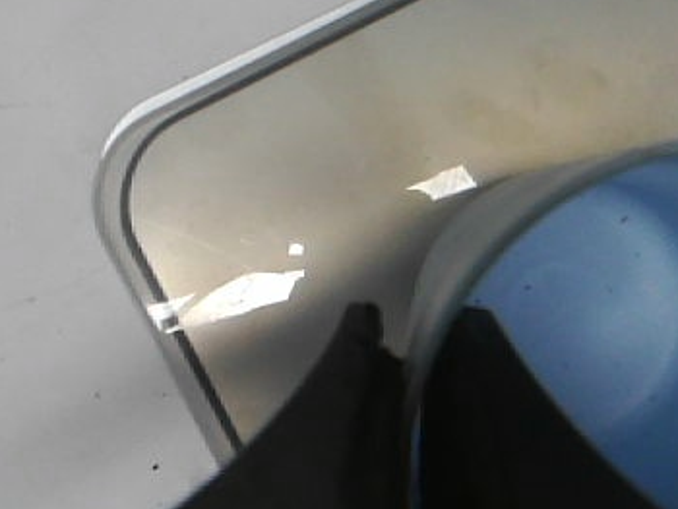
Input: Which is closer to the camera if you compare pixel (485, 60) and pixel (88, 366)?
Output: pixel (485, 60)
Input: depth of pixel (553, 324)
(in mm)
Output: 191mm
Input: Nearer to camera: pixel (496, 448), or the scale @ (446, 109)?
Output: pixel (496, 448)
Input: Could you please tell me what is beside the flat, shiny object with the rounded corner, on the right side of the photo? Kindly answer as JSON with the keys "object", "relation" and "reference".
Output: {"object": "round container with a blue interior", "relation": "next to", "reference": "flat shiny object with a rounded corner"}
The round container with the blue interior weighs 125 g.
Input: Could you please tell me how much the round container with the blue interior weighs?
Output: The round container with the blue interior weighs 125 g.
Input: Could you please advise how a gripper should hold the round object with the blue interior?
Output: Gently, by its rim
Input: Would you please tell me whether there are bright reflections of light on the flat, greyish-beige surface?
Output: Yes, there are
